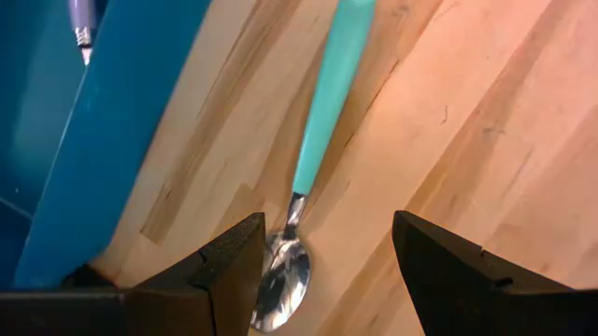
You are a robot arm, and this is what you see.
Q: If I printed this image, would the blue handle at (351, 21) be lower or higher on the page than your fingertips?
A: higher
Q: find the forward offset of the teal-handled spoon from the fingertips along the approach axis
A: ~44 millimetres
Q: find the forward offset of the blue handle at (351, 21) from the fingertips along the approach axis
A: ~68 millimetres
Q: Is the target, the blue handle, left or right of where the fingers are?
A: right
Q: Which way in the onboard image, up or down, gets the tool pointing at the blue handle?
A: up
